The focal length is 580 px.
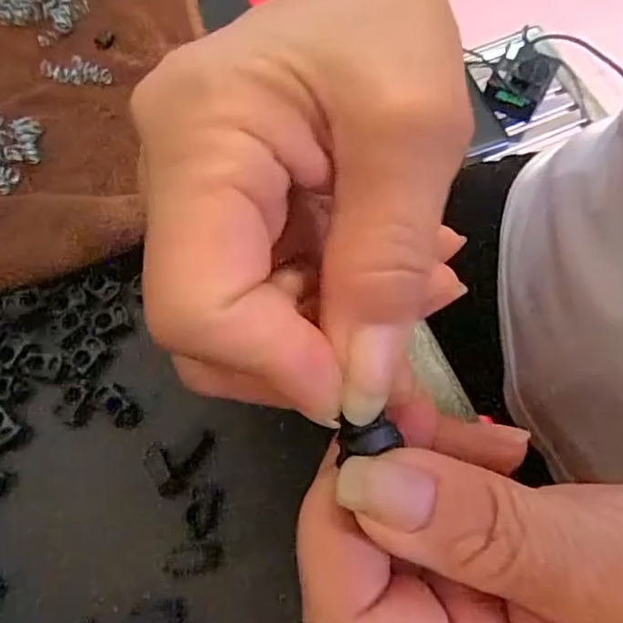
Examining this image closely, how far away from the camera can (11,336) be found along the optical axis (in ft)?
0.678

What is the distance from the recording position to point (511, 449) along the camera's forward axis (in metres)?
0.151

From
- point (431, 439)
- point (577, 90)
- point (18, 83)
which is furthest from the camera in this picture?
point (577, 90)

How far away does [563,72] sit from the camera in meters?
0.758

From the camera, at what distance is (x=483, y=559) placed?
12.1 centimetres

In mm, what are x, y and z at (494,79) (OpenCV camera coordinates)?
(231, -296, 728)

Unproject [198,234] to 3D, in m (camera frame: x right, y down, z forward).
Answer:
(-0.020, -0.014, 0.104)

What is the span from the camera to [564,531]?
118mm

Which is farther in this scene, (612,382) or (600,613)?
(612,382)

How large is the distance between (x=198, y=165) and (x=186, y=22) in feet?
0.651

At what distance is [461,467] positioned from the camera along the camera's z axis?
0.127 m

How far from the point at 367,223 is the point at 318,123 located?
2.3 centimetres

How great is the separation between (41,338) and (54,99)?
4.45 inches

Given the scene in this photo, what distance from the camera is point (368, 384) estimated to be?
0.126 m

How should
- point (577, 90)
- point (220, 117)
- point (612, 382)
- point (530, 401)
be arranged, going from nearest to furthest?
point (220, 117) → point (612, 382) → point (530, 401) → point (577, 90)

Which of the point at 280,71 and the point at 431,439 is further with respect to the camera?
the point at 431,439

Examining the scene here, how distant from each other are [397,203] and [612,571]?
0.079 meters

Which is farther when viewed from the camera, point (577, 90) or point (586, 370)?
point (577, 90)

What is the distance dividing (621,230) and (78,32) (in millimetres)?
276

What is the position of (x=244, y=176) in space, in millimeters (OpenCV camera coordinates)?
(-12, -25, 105)

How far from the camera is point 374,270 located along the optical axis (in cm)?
11.8

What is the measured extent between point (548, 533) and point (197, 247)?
0.287 feet

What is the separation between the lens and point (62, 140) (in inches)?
9.48
